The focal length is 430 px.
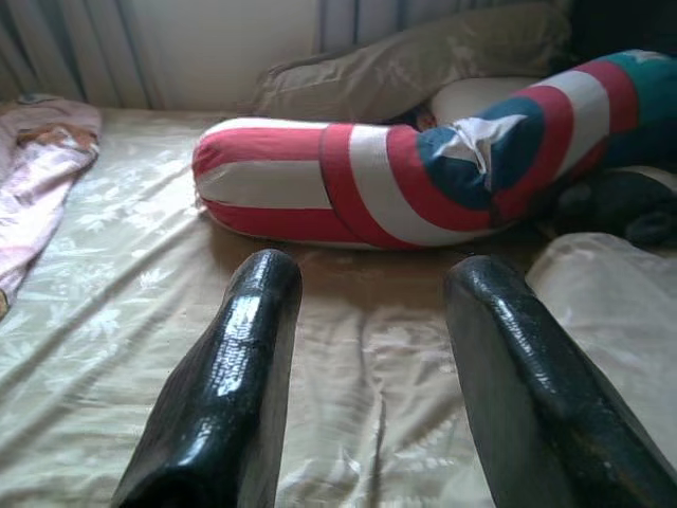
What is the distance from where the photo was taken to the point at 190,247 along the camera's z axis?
2.277ft

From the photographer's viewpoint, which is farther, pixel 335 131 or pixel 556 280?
pixel 335 131

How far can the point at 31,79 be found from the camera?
3.941 feet

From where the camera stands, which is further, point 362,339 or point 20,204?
point 20,204

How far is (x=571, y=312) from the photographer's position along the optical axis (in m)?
0.47

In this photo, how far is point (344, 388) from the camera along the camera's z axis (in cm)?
48.1

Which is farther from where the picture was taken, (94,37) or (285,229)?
(94,37)

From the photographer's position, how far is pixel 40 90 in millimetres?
1224

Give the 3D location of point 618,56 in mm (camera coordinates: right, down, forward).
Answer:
(436, -312, 659)

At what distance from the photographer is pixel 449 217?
24.14 inches

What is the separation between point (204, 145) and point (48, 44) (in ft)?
2.83

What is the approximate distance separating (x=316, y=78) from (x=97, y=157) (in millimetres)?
558

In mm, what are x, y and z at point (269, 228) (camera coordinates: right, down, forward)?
(-115, -39, 659)

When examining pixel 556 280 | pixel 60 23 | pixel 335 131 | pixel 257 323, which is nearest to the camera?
pixel 257 323

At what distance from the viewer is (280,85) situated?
1.10 metres

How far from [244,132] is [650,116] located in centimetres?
60.5

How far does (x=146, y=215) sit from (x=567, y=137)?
27.97 inches

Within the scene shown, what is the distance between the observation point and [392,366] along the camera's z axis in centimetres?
51.3

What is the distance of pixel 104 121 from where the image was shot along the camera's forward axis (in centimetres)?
114.3

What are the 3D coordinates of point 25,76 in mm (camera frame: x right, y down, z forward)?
(-910, -507, 1193)

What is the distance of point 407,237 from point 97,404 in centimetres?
44.7

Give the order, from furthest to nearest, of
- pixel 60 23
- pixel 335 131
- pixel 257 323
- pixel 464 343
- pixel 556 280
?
pixel 60 23
pixel 335 131
pixel 556 280
pixel 464 343
pixel 257 323

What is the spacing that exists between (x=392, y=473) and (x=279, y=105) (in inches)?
37.30
